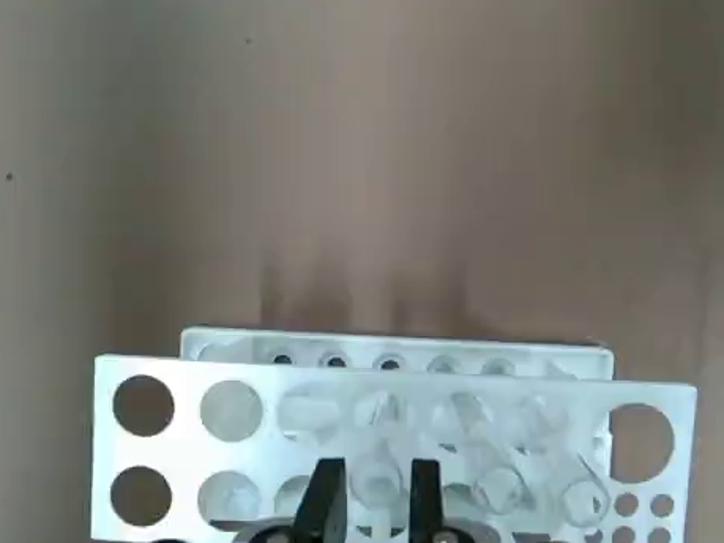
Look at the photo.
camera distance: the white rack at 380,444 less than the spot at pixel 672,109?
yes
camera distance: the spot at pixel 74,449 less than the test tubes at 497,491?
no
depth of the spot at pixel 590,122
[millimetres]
about 309 mm
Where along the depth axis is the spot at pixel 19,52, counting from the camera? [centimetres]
about 32.6 cm
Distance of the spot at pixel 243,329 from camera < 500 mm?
yes
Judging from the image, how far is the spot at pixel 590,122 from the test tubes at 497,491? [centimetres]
about 19.4 cm
